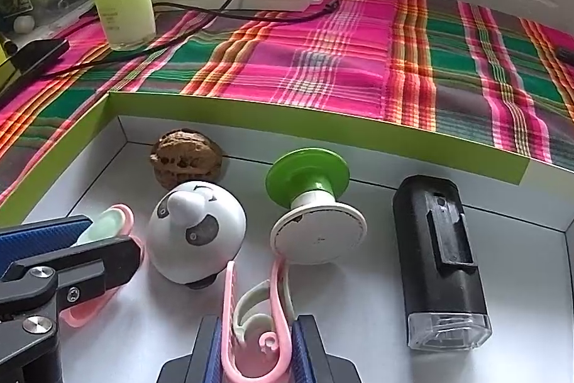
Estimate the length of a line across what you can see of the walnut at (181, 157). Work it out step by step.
Physical size ≈ 3.1 cm
Edge pixels: (150, 163), (221, 150)
Size in the image = √((221 - 150)² + (163 - 150)²) = 72 px
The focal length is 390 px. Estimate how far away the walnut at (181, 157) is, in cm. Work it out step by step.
Distance = focal length × physical size / size in the image = 390 × 3.1 / 72 = 16.8 cm
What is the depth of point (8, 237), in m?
0.117
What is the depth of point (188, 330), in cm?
13.5
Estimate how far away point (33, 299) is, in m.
0.087
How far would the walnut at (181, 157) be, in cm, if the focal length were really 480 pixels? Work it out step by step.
Distance = focal length × physical size / size in the image = 480 × 3.1 / 72 = 20.7 cm
